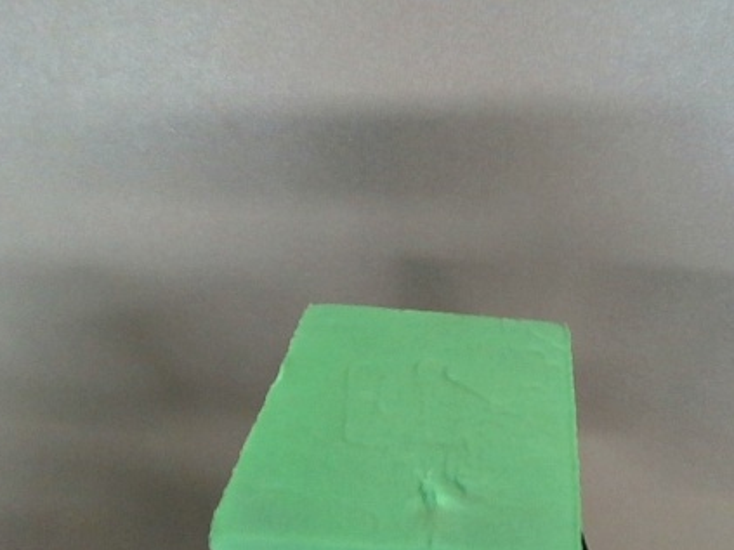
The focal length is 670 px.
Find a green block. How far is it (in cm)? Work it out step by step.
Location: (396, 535)
Edges: (222, 498), (578, 498)
Span in pixels = 578 − 222 = 356 px
True span ≈ 5.9 cm
Depth = focal length × true span ÷ span in pixels = 670 × 5.9 ÷ 356 = 11.1 cm
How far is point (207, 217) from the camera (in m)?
0.262
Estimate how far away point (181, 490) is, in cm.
30.2
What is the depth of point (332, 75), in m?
0.236
